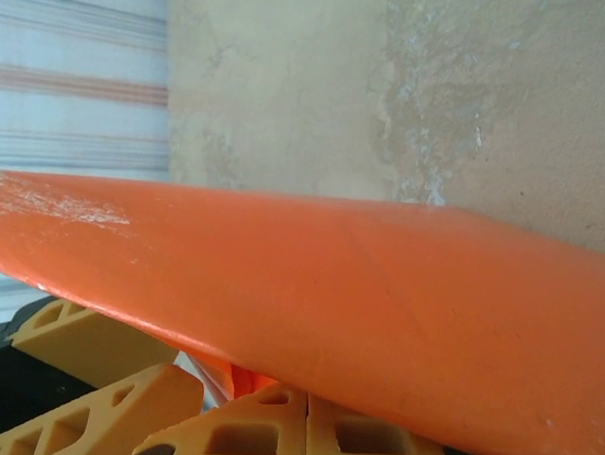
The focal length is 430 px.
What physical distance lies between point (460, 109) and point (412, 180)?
0.052 metres

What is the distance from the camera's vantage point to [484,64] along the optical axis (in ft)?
0.742

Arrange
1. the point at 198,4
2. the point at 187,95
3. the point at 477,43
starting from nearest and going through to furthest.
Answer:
1. the point at 477,43
2. the point at 198,4
3. the point at 187,95

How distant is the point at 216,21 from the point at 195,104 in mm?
113

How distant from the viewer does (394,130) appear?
281 mm

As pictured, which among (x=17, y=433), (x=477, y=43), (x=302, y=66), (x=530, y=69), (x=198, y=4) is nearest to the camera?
(x=17, y=433)

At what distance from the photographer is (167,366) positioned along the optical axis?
0.376 ft

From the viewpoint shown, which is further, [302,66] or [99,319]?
[302,66]

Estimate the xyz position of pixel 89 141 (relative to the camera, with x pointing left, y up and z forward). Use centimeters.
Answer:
(32.7, 13.2, 66.9)

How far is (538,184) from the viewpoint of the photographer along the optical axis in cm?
20.5

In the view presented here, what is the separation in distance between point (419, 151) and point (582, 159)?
0.094 metres

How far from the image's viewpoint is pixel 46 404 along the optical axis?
0.535 feet

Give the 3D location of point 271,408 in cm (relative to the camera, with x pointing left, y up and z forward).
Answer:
(0.5, -3.2, 7.5)

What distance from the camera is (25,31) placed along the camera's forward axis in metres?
0.610

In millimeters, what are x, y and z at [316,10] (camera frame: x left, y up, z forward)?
(-12, 173, 348)

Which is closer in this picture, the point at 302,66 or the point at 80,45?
the point at 302,66

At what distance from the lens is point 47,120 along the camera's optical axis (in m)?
0.636

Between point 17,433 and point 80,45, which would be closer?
point 17,433

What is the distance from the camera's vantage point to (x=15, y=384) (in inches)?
6.16

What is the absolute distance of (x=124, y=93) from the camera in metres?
0.688

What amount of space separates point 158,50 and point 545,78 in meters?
0.648

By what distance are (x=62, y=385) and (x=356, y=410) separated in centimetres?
13.6
